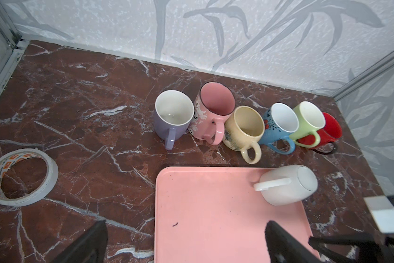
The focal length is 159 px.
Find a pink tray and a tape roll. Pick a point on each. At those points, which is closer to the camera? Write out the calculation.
Pink tray: at (206, 231), depth ≈ 33.6 cm
Tape roll: at (20, 177), depth ≈ 29.2 cm
Compare the depths: 29.2 < 33.6
Answer: tape roll
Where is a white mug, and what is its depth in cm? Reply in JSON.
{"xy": [285, 183], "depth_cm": 34.3}
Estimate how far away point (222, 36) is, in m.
0.489
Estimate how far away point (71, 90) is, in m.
0.390
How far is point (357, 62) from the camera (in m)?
0.598
